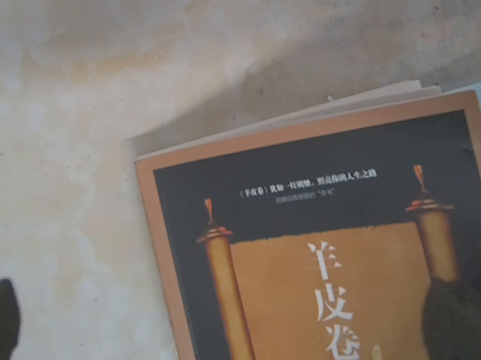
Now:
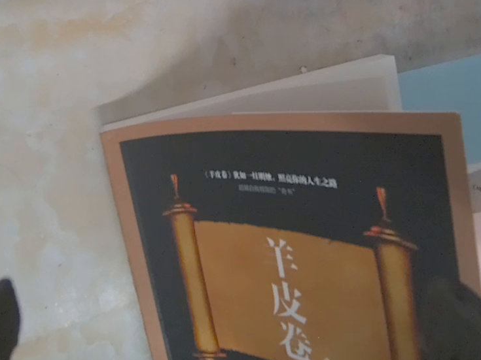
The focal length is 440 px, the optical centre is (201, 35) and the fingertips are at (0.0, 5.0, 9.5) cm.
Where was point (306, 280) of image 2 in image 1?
[351, 274]
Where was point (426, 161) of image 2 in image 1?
[454, 134]
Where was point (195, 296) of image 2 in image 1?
[233, 325]
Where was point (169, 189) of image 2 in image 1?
[203, 215]
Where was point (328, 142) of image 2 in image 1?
[364, 137]
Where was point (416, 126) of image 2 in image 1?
[441, 106]
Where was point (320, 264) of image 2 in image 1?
[364, 254]
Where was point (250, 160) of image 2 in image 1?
[286, 172]
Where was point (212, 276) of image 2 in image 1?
[250, 298]
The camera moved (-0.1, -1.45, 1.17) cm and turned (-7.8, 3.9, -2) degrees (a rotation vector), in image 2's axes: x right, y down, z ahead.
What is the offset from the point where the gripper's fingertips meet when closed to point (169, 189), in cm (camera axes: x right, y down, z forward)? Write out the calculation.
Same point in image 1: (203, 215)
Lens distortion: small
Without the rotation = (203, 215) rotated by (7.8, -3.9, 2) degrees = (169, 148)
Parallax in y = 148 - 189 = -41 px
Pixels from centre = 148 - 35 = 113 px
Depth = (focal length · move down - pixels from centre · move ahead) / parallax = (440 · (-1.45) - 113 · 1.17) / (-41) = (-638 - 132.21) / (-41) = -770.21 / (-41) = 18.8 cm
Right of the camera ≈ -1.4 cm
Down from the camera ≈ 6.2 cm
From the fingertips = (right, down, depth) - fingertips = (-1.4, 6.2, 18.8) - (0.0, 5.0, 9.5) = (-1.4, 1.2, 9.3) cm
Between the fingers? no
